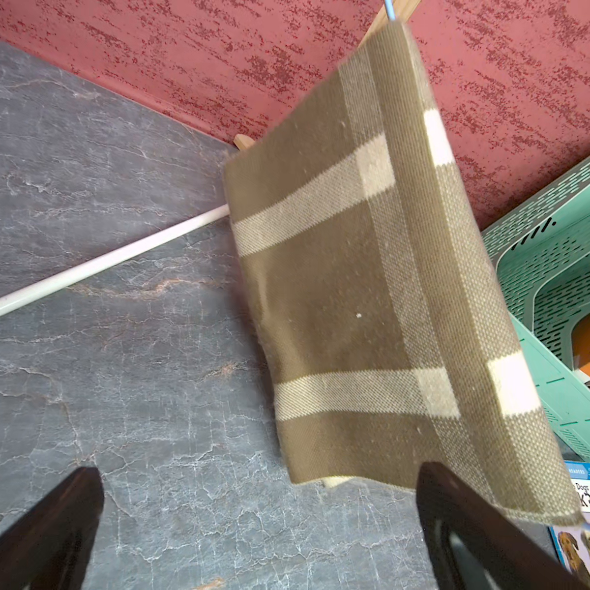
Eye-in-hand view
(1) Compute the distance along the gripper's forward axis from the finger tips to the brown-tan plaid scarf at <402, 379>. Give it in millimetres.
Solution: roughly 115mm
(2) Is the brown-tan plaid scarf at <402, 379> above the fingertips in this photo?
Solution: yes
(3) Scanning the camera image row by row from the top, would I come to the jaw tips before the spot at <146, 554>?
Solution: yes
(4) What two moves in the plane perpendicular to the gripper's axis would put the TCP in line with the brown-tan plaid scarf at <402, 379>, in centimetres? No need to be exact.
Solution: 10cm to the right, 6cm down
